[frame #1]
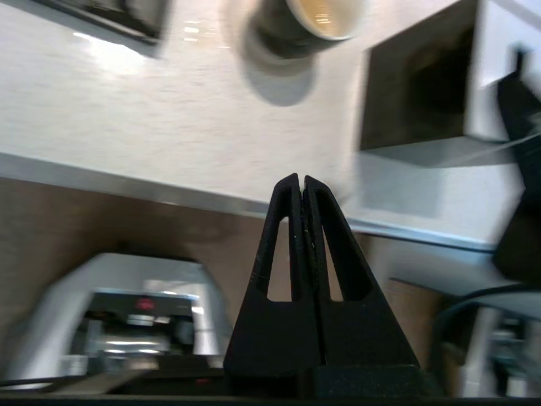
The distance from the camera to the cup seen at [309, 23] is 315 mm.
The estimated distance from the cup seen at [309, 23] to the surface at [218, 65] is 112 mm.
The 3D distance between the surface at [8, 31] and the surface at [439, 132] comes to 386 mm.
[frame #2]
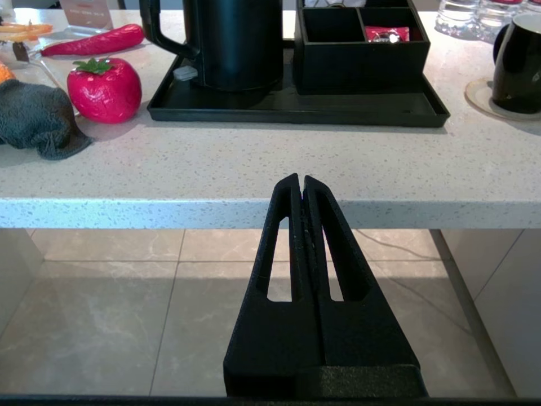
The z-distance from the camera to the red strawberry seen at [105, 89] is 396 mm.
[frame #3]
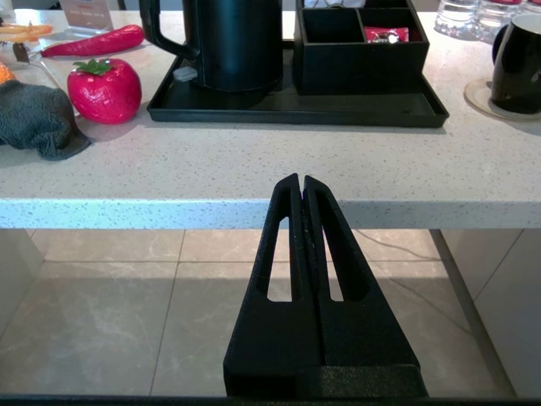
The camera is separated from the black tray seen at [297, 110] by 440 mm.
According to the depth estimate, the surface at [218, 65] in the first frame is 385 mm from the camera.
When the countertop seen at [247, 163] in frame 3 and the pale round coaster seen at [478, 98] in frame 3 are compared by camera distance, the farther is the pale round coaster.
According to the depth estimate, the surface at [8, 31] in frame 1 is 304 mm from the camera.
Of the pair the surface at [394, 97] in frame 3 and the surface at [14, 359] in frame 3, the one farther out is the surface at [14, 359] in frame 3.
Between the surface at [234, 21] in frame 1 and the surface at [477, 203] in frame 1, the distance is 441 mm.
